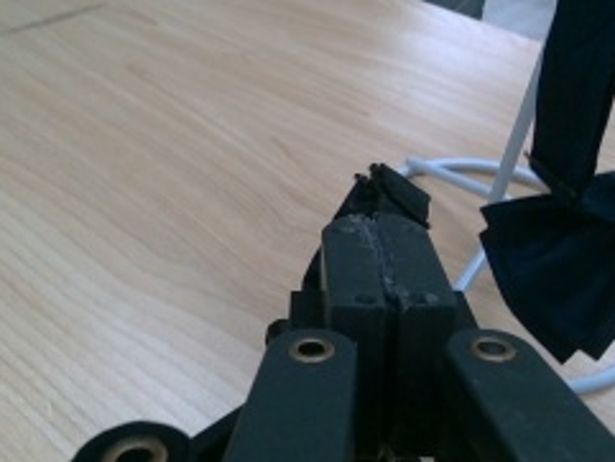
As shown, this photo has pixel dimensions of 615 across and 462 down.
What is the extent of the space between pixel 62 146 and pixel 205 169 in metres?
0.07

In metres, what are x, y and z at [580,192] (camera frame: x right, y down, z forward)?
(0.068, -0.010, 0.136)

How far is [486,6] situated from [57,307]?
2385 millimetres

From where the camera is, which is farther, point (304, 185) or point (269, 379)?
point (304, 185)

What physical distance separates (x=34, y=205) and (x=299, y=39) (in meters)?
0.22

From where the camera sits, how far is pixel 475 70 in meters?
0.37

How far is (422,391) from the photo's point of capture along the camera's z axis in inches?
3.18

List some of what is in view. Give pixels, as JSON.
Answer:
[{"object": "dark bow tie", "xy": [585, 256]}, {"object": "thin black strap", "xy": [396, 190]}]

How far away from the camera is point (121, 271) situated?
0.22m

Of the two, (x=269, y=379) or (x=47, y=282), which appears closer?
(x=269, y=379)

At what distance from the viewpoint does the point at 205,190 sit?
26.3 cm

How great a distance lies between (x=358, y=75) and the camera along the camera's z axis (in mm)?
356

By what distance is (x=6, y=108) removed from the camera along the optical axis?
30.4cm

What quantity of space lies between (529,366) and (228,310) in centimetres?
15.7

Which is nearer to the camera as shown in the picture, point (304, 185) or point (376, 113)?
point (304, 185)

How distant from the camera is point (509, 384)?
6.5 centimetres

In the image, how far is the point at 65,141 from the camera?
284 millimetres

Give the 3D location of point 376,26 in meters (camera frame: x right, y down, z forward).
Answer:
(0.052, -0.154, 0.416)
